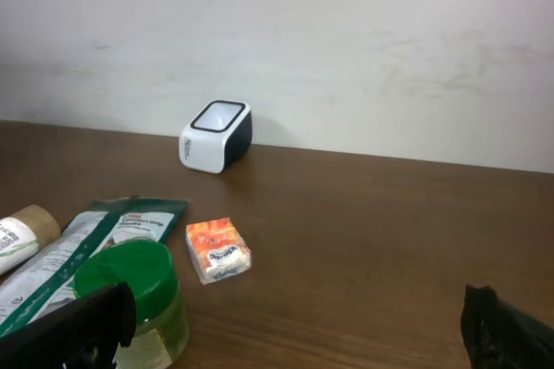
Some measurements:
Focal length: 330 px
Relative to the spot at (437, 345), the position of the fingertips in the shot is higher.
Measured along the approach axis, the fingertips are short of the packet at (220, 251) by 206 mm.
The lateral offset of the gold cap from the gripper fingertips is 280 mm to the left.
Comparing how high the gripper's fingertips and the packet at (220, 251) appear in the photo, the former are lower.
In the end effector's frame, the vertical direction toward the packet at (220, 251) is down.
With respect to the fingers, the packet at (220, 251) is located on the left.
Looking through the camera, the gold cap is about 358 mm away.
